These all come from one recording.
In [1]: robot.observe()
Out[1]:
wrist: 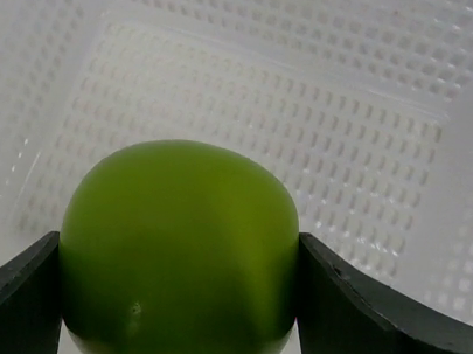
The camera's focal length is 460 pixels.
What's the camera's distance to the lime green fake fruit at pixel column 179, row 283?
0.111 m
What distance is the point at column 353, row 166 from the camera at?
0.316 m
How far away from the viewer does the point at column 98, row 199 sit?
0.121 m
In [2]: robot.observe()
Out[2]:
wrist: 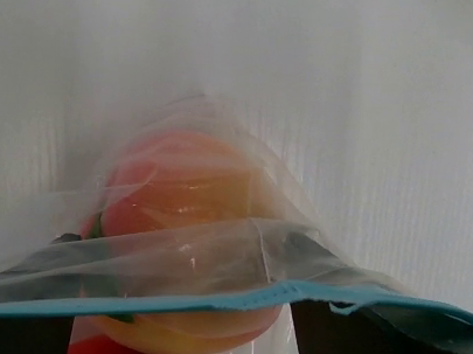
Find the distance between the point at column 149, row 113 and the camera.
0.190 m
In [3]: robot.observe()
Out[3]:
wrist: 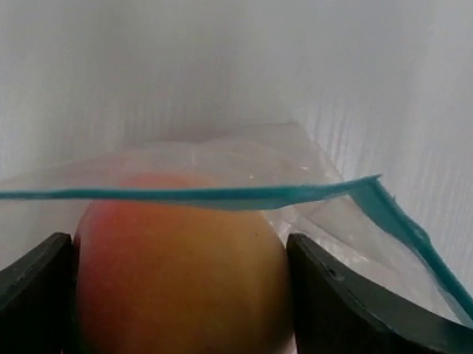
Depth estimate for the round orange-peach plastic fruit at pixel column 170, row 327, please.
0.108 m
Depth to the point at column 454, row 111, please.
0.213 m
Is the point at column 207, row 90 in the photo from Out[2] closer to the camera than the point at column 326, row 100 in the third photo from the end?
Yes
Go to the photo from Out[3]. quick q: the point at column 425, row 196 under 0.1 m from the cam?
No
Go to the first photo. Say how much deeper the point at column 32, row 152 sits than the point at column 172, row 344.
0.204 m
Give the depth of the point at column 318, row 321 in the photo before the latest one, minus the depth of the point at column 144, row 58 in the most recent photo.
-0.085 m
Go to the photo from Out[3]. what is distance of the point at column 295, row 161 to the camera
0.209 m
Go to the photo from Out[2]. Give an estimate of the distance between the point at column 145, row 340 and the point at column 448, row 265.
0.155 m
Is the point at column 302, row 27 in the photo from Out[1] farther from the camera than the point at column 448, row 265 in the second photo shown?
Yes
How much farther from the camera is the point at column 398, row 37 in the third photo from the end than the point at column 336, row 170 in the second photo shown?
0.074 m
